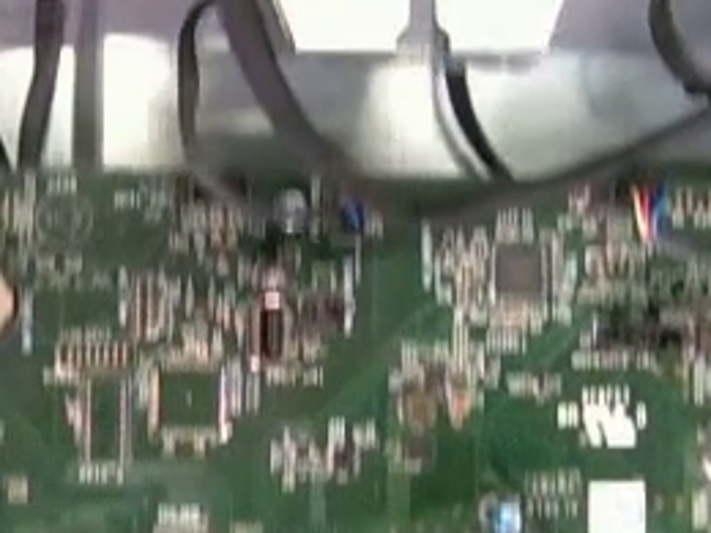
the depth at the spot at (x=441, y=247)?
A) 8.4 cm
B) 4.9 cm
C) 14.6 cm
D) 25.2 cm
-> D
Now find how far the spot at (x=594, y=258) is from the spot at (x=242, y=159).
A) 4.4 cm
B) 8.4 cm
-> B
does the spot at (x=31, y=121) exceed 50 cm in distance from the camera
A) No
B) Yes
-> A
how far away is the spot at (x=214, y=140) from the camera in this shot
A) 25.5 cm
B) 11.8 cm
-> A
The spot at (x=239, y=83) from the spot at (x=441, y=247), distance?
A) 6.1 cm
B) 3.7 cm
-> A
